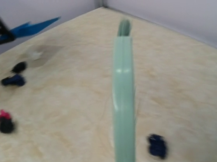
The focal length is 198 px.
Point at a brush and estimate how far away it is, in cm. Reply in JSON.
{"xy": [123, 104], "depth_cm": 8.6}
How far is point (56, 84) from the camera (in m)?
0.468
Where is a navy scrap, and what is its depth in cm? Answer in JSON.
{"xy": [157, 146], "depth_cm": 31.4}
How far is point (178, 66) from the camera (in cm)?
48.5
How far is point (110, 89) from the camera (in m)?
0.443
